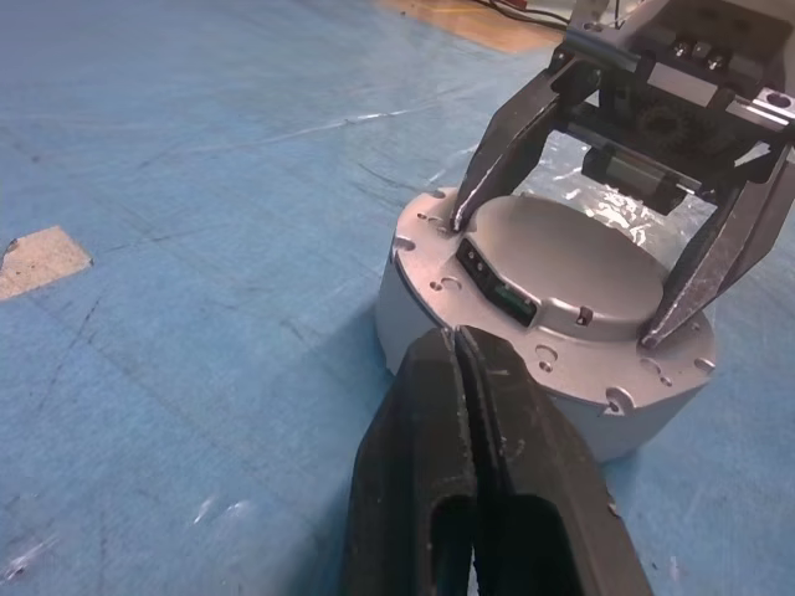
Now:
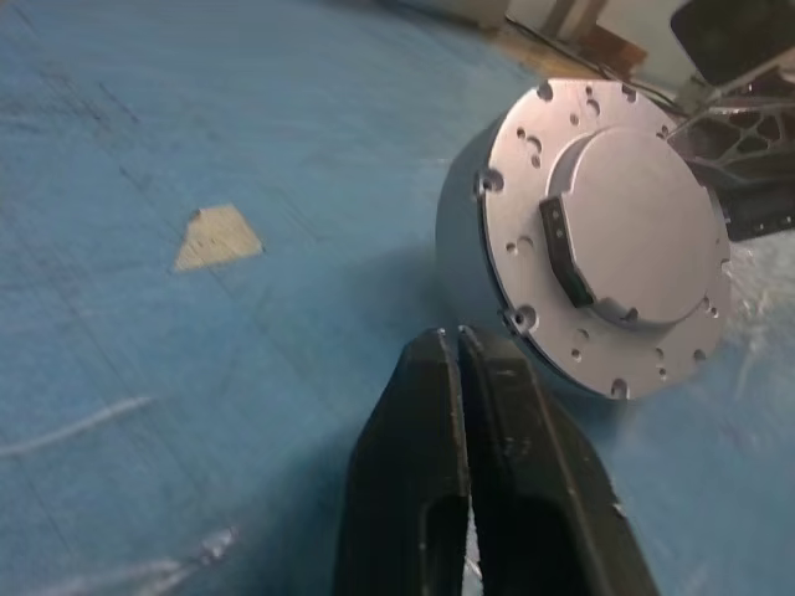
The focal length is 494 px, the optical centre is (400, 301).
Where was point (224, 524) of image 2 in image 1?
[36, 539]
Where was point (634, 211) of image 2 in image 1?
moved
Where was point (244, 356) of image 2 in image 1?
[66, 373]
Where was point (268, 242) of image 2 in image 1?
[98, 255]
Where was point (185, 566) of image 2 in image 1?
out of view
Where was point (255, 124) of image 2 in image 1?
[88, 137]
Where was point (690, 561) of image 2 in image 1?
hidden
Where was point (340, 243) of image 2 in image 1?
[182, 239]
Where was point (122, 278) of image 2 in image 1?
out of view
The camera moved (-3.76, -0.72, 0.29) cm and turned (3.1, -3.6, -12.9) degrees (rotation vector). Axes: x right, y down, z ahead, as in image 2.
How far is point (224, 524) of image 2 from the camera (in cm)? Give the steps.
In image 1: (36, 539)
Lens distortion: small
With the camera's turn undone = (36, 539) rotated by (-3.1, 3.6, 12.9) degrees = (29, 478)
Parallax in x = 29 - 224 = -195 px
Pixels from centre = 29 - 400 = -371 px
Depth = (focal length * move right - pixels from centre * move ahead) / parallax = (494 * (-3.76) - (-371) * 0.29) / (-195) = (-1857.44 - (-107.59)) / (-195) = -1749.85 / (-195) = 9.0 cm
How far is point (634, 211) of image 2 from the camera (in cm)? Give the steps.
In image 1: it moved, so can't triangulate
Estimated depth ≈ 12.7 cm
